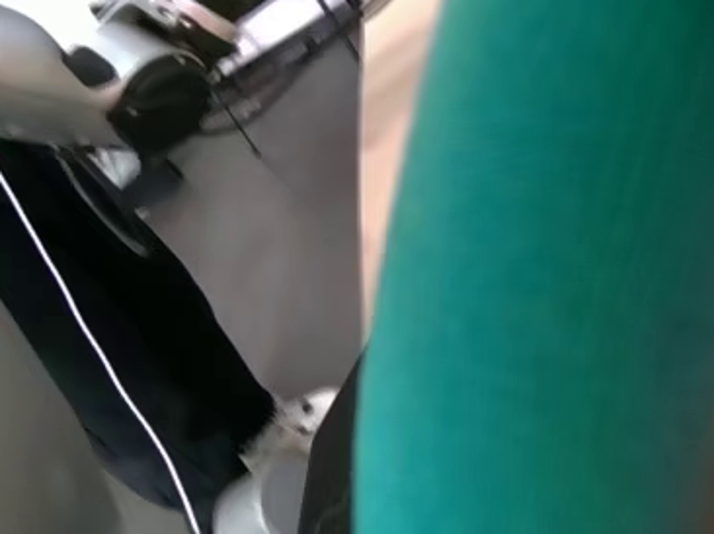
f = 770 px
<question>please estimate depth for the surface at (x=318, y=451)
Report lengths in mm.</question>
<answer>It's roughly 70 mm from the lens.</answer>
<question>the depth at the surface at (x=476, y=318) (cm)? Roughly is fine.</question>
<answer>About 5 cm.</answer>
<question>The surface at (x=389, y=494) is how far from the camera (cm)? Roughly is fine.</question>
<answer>Close to 6 cm.</answer>
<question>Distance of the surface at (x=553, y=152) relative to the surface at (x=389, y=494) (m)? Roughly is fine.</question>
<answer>Somewhere around 0.03 m.</answer>
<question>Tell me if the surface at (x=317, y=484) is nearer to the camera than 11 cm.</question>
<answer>Yes</answer>
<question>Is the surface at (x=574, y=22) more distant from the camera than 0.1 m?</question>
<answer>No</answer>
